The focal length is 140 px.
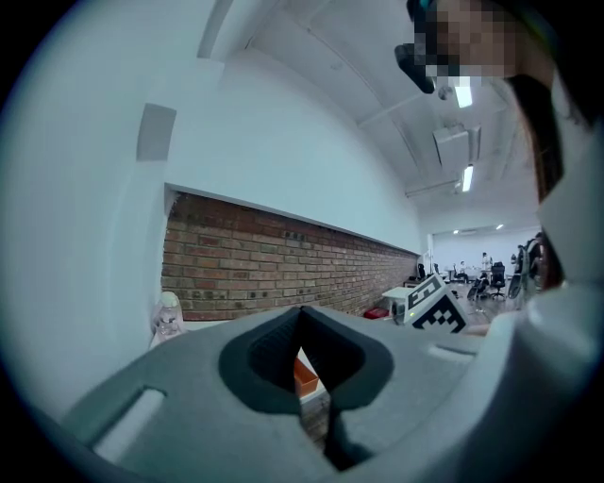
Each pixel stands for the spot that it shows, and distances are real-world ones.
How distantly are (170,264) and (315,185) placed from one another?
3.450 ft

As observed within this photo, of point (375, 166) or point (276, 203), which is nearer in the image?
point (276, 203)

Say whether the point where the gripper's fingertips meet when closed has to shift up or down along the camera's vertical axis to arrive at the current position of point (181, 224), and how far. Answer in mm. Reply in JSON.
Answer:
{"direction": "up", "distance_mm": 131}

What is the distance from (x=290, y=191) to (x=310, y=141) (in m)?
0.558

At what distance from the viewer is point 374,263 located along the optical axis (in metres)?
1.841

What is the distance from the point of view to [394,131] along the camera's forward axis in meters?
1.779

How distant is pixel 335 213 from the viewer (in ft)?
3.770

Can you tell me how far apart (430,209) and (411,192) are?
1848 millimetres

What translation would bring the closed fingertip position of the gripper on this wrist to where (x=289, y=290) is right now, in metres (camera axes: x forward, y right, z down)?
(0.882, -0.094, 0.311)

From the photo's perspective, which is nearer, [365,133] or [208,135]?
[208,135]

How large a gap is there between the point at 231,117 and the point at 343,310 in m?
1.860

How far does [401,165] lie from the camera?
2550mm

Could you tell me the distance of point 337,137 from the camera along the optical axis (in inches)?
51.95

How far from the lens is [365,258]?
1.693 metres

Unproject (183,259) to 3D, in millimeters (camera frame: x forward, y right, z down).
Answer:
(617, -613, 106)

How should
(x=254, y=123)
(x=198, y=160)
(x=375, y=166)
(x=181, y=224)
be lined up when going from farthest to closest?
1. (x=375, y=166)
2. (x=254, y=123)
3. (x=181, y=224)
4. (x=198, y=160)

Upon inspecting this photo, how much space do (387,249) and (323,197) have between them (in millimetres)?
1774

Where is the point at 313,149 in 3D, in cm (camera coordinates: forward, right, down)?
(106.0, 10.3, -74.6)

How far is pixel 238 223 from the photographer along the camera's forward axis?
0.813 meters

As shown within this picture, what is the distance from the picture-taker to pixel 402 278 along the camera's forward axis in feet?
9.010

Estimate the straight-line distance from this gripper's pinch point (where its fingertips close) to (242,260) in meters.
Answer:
0.792

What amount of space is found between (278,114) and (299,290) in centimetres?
135.6

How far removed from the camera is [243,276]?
0.806 metres

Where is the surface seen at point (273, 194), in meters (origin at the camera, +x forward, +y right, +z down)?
(0.808, -0.165, -0.265)

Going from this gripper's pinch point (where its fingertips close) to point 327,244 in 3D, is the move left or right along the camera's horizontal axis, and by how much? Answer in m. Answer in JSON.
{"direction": "right", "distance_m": 0.234}

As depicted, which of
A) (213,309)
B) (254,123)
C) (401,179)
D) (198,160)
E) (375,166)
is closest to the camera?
(198,160)
